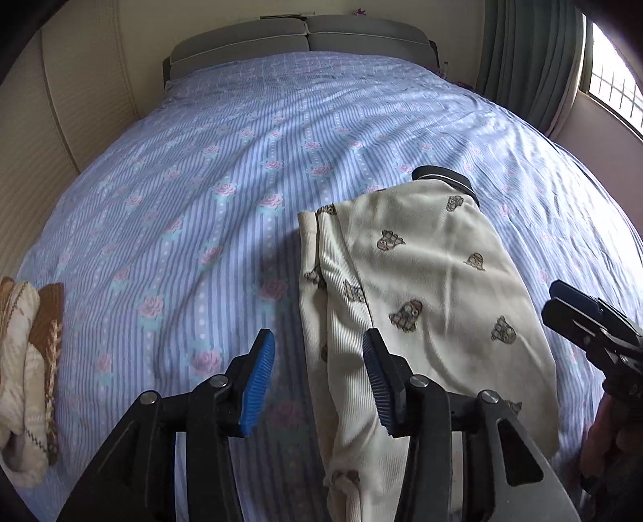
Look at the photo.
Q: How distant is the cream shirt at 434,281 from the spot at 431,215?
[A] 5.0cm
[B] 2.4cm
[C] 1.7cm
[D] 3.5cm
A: A
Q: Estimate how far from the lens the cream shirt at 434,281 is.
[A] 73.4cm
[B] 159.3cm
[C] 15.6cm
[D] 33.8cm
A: C
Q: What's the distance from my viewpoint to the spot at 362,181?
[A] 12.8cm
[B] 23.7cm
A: B
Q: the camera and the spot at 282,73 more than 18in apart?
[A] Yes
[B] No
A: A
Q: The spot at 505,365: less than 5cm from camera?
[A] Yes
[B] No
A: B
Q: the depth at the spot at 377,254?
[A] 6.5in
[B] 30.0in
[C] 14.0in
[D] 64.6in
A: A
